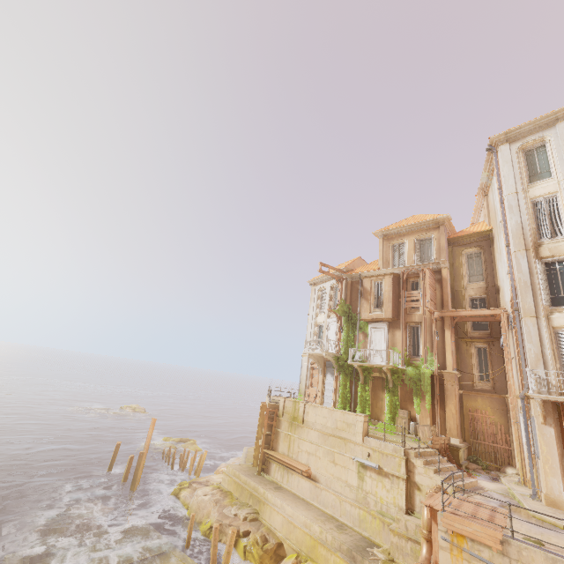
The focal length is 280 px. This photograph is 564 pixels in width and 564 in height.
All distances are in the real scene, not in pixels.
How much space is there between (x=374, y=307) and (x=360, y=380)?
6.29m

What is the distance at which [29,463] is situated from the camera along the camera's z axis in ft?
89.4

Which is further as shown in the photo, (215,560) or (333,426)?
(333,426)

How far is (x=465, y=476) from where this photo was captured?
14.7m

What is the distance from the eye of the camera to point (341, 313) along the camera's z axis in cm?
2612

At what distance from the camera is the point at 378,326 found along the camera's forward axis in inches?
944

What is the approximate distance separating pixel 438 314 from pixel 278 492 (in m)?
16.6

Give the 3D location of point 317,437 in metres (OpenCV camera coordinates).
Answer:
(2.42, 10.55, 19.12)

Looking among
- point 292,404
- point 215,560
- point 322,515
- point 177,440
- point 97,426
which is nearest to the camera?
point 215,560

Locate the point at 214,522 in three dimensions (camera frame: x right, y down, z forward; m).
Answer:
(-4.26, 15.18, 17.83)

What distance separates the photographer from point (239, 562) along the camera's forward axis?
631 inches

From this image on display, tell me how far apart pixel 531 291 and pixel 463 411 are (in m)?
9.77

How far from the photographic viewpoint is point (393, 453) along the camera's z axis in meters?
15.1

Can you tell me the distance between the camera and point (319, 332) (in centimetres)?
2991

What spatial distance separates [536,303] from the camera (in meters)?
14.9

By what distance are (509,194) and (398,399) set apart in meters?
15.6

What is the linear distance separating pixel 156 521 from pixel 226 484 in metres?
5.26

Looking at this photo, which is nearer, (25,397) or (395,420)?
(395,420)

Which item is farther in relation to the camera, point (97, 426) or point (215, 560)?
point (97, 426)

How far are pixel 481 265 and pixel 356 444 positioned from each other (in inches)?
662

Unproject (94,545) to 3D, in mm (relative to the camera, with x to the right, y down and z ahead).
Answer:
(-10526, 14787, 15852)

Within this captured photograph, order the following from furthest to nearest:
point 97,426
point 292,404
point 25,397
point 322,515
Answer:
point 25,397 → point 97,426 → point 292,404 → point 322,515

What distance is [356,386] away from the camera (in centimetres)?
2372
